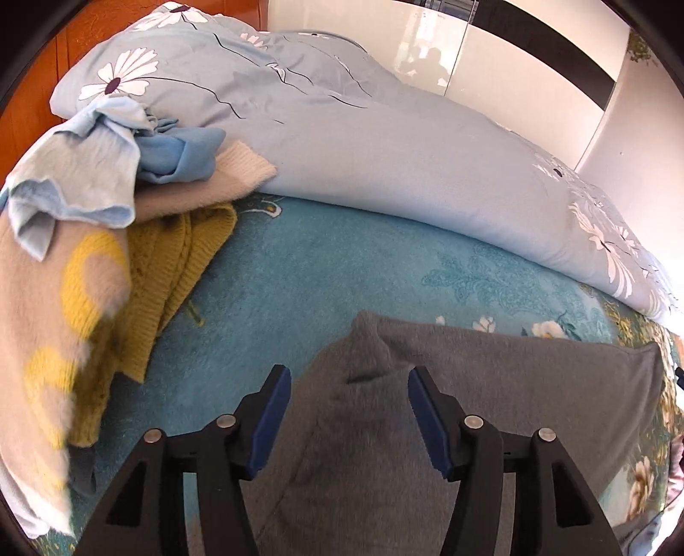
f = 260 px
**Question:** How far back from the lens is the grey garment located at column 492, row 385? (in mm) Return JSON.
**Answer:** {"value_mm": 187}

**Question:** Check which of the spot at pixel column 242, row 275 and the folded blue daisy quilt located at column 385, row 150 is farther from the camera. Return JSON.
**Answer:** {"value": "folded blue daisy quilt located at column 385, row 150"}

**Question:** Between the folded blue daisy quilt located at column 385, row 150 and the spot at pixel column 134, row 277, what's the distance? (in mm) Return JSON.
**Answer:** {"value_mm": 322}

